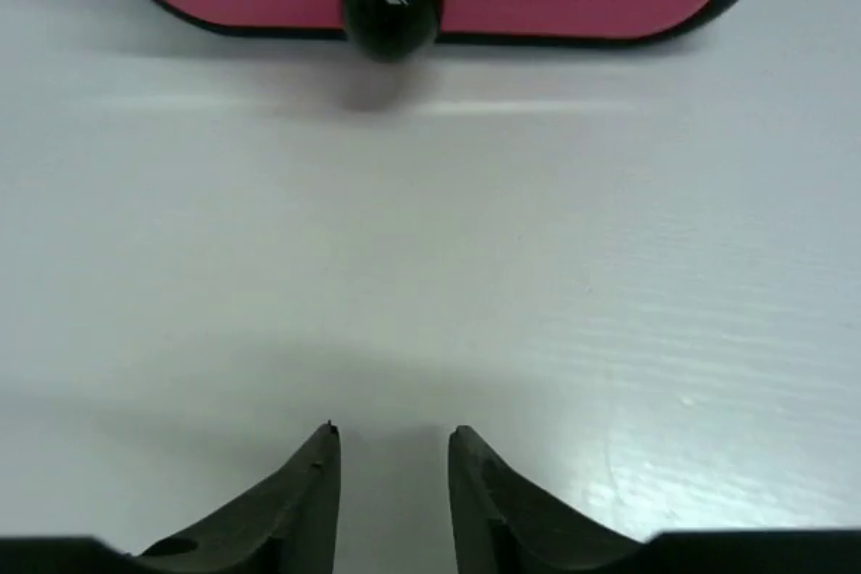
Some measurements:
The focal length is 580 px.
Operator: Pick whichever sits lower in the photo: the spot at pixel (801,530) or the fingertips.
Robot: the spot at pixel (801,530)
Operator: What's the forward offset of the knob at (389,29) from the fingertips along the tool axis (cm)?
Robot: 9.6
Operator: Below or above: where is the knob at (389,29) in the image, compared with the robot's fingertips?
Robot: above
